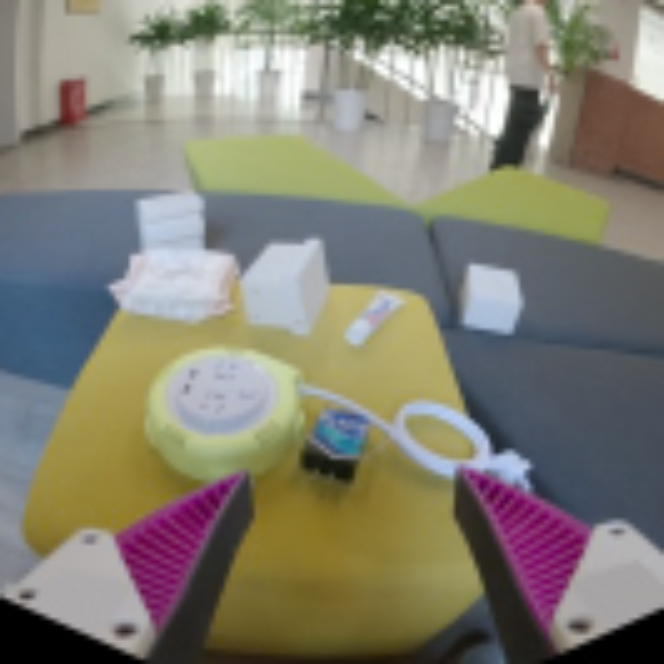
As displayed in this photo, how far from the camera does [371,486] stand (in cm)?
35.0

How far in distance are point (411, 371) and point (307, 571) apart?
0.833 feet

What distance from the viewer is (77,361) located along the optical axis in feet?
2.707

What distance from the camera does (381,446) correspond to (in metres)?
0.384

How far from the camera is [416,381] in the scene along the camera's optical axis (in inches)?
18.17

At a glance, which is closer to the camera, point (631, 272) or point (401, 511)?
point (401, 511)

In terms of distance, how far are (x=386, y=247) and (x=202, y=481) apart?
2.010 ft

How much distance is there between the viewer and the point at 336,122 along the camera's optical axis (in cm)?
379.3

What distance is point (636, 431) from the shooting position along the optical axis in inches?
17.88

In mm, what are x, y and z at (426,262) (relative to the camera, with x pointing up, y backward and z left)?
(130, -798, -177)

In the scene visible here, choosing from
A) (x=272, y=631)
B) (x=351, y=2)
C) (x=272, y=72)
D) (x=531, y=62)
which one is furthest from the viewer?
(x=272, y=72)

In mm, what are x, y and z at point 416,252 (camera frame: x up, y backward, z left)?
(154, -825, -164)

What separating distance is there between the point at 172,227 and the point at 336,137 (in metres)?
3.335

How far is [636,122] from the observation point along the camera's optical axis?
11.992ft

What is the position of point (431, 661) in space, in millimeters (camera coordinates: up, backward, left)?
(-510, -509, -147)

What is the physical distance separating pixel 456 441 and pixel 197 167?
3.878 feet

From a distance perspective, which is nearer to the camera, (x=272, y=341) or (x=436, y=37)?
(x=272, y=341)

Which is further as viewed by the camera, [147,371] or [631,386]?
[631,386]

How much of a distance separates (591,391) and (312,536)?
43.0 centimetres

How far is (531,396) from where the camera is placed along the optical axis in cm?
50.9

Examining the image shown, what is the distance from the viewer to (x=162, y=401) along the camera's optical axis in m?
0.354

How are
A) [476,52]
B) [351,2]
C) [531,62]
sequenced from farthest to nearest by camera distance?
[476,52] > [351,2] > [531,62]

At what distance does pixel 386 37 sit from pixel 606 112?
2505 millimetres
